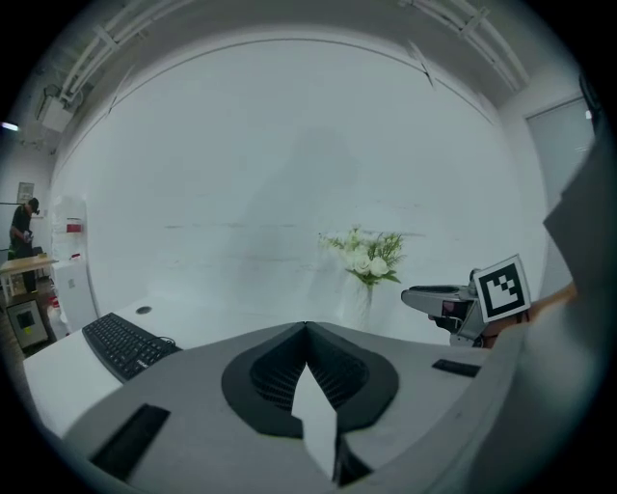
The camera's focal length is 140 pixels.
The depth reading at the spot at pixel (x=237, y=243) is 48.2 centimetres.
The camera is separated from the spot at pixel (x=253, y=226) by 48.0 centimetres.
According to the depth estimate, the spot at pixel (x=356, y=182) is 48.6 centimetres from the camera.
